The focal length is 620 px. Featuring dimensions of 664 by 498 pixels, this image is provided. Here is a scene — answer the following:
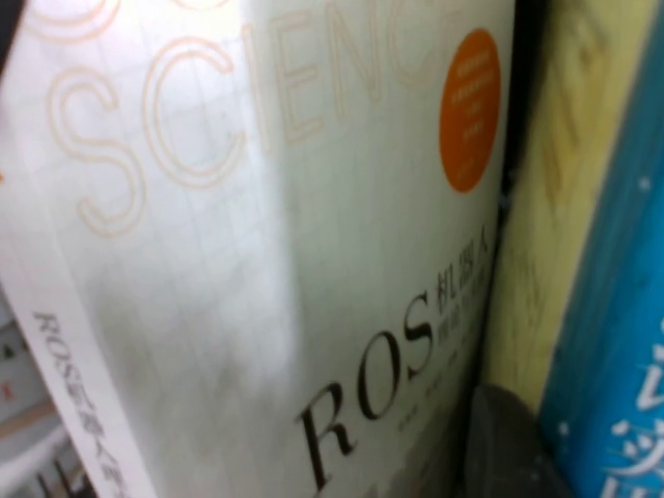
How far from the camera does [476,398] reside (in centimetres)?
10.8

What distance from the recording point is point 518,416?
98 millimetres

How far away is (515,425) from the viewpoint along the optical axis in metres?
0.095

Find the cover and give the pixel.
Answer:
(541, 208)

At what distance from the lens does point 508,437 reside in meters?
0.091
